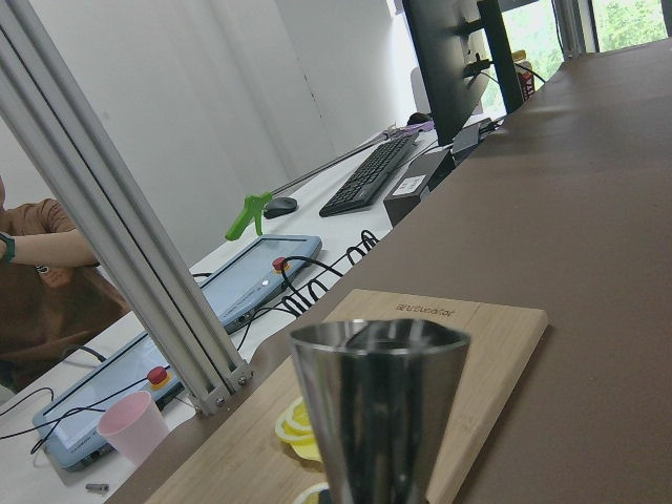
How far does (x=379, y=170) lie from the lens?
1.285 metres

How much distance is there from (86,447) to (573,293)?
682mm

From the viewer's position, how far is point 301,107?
7.918 feet

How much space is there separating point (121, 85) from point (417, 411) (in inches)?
104.03

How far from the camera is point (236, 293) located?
96.2cm

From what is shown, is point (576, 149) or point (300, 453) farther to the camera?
point (576, 149)

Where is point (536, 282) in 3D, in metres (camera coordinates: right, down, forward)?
(0.211, 0.030, 0.518)

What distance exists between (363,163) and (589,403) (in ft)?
3.786

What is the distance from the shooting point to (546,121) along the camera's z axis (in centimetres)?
92.6

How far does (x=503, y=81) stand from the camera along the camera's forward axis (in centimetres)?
106.9

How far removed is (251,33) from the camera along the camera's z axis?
7.617ft

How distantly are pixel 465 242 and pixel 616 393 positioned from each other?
30.9 centimetres

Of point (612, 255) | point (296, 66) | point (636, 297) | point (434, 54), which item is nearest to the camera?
point (636, 297)

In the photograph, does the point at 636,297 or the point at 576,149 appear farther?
the point at 576,149

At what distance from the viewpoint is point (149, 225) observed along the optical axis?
46.8 cm

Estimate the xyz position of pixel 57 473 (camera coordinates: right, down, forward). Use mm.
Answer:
(-419, 328, 728)

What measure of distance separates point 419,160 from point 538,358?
2.526ft

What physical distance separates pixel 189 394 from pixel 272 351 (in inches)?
4.09

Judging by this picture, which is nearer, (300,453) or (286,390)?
(300,453)

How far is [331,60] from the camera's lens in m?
2.429

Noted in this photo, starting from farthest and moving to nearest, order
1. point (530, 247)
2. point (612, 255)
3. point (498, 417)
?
1. point (530, 247)
2. point (612, 255)
3. point (498, 417)

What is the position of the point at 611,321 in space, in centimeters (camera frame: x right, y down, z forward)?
(24.3, 5.9, 43.1)

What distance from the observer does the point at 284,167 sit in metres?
2.681
